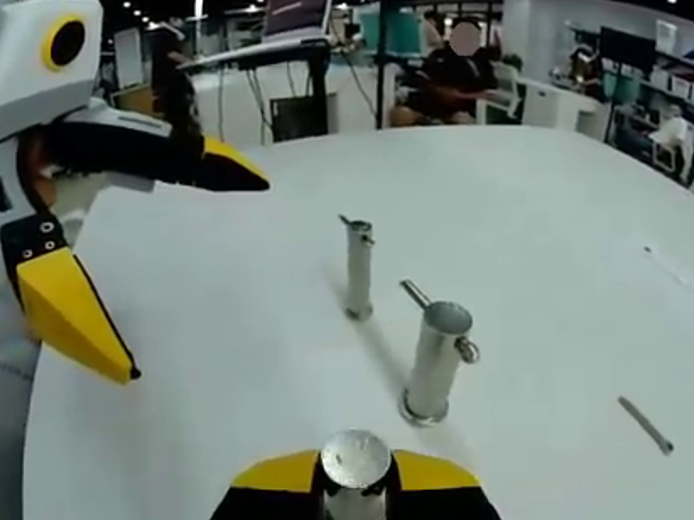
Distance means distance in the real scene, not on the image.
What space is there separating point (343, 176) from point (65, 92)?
1.088 ft

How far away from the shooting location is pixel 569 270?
0.27 meters

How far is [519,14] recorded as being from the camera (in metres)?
3.81

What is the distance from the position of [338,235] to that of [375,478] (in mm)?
238

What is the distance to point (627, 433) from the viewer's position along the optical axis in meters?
0.14

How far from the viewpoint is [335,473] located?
8.5 centimetres

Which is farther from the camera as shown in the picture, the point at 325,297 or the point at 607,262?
the point at 607,262

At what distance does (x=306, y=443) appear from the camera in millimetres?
151

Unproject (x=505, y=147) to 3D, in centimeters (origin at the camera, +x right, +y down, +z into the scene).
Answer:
(28.4, -20.6, 57.9)

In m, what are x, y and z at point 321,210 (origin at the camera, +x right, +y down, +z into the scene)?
(-0.024, -0.049, 0.348)

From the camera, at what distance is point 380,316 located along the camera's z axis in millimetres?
223

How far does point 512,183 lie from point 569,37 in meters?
5.27

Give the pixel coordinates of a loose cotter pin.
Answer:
(647, 422)

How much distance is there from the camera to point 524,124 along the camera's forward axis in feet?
9.87

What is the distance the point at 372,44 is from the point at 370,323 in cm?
184.8

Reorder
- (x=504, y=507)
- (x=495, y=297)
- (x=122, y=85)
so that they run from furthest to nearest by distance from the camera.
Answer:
(x=122, y=85), (x=495, y=297), (x=504, y=507)

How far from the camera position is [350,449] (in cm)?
9.2

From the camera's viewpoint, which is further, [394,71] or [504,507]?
[394,71]
